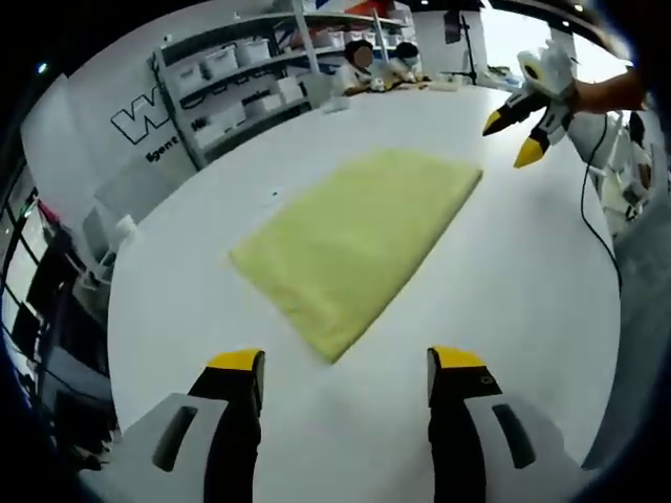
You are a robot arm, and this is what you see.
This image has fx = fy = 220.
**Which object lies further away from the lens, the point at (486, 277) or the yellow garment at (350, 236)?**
The yellow garment at (350, 236)

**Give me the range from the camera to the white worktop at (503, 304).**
16.5 centimetres

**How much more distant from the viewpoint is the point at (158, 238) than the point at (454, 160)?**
7.9 centimetres

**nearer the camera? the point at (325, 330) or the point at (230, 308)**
The point at (325, 330)

